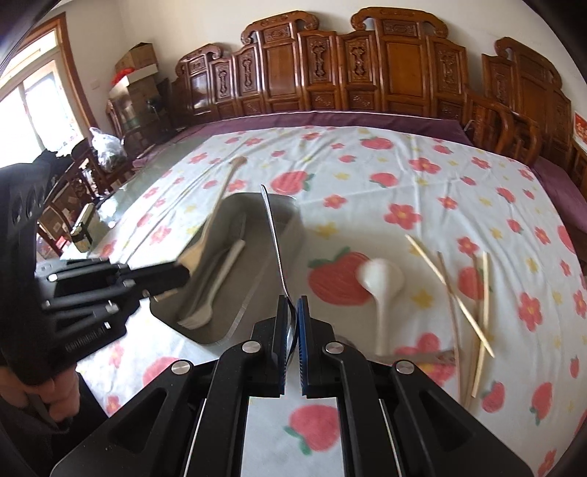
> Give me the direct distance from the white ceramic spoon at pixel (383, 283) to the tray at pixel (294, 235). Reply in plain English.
Around 0.117 m.
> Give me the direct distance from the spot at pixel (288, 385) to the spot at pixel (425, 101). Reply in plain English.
Around 1.271 m.
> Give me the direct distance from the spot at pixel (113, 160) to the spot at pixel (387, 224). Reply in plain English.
Around 1.942 m.
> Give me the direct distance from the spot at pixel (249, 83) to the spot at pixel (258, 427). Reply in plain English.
Around 1.600 m.
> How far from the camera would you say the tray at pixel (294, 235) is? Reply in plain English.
Estimated at 0.268 m.
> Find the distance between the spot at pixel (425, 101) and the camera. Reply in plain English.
That's 0.815 m.
